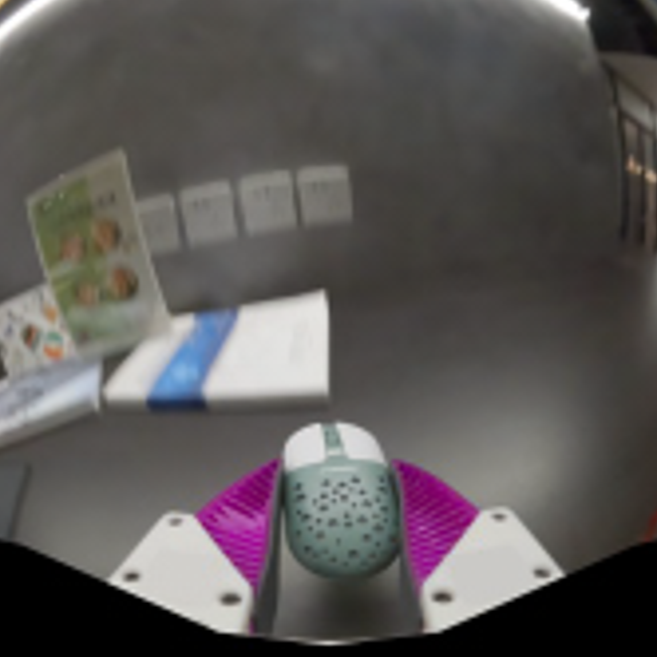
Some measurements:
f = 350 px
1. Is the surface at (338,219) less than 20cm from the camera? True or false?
false
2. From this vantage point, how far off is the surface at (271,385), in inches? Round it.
I'd estimate 15in.
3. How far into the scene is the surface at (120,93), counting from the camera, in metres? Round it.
Roughly 0.40m from the viewpoint.
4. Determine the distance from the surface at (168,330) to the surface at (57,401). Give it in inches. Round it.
Somewhere around 9in.
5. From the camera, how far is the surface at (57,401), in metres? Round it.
It's roughly 0.38m from the lens.
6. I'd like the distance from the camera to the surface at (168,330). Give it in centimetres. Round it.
The camera is 53cm from the surface at (168,330).
